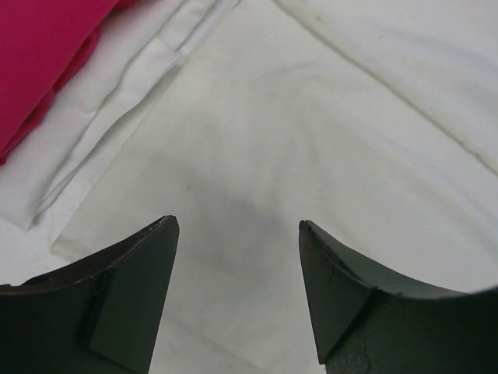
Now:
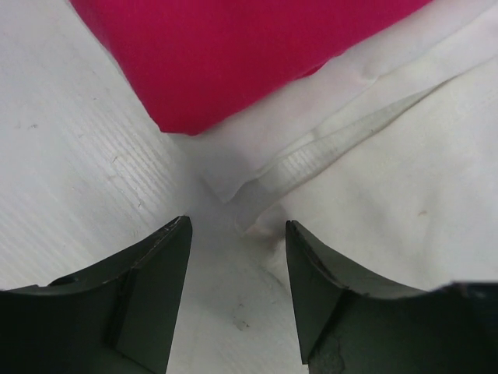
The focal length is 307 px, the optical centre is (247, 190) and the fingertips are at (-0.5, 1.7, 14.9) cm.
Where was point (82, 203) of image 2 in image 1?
out of view
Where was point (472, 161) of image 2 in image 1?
[203, 142]
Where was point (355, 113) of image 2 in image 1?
[95, 137]
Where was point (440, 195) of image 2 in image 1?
[194, 171]
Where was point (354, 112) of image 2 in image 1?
[93, 136]
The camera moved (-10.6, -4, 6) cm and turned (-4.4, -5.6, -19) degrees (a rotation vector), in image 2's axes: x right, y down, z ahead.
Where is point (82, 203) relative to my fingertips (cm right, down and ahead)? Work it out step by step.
Same point in image 1: out of view, so can't triangulate
Depth ~ 14.8 cm
Right of the camera = (x - centre x) * depth / focal length = (82 - 247) * 14.8 / 307 = -8.0 cm
Down from the camera = (y - centre y) * depth / focal length = (203 - 190) * 14.8 / 307 = 0.6 cm
From the fingertips = (right, down, depth) - fingertips = (-8.0, 0.6, 14.8) - (-0.5, 1.7, 14.9) = (-7.5, -1.1, -0.1) cm
Between the fingers? no
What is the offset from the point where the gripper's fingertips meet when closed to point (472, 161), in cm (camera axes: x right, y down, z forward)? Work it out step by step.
Same point in image 1: (203, 142)
Lens distortion: small
Corrected for the turn = (203, 142) rotated by (4.4, 5.6, 19) degrees = (254, 111)
Disparity in x = 254 - 472 = -218 px
Pixels from centre = 254 - 247 = 7 px
Depth = (focal length * move right - pixels from centre * move ahead) / disparity = (307 * (-10.6) - 7 * 6) / (-218) = (-3254.2 - 42) / (-218) = -3296.2 / (-218) = 15.1 cm
Right of the camera ~ 11.3 cm
Down from the camera ~ -1.4 cm
From the fingertips = (right, down, depth) - fingertips = (11.3, -1.4, 15.1) - (-0.5, 1.7, 14.9) = (11.8, -3.1, 0.2) cm
Between the fingers? no
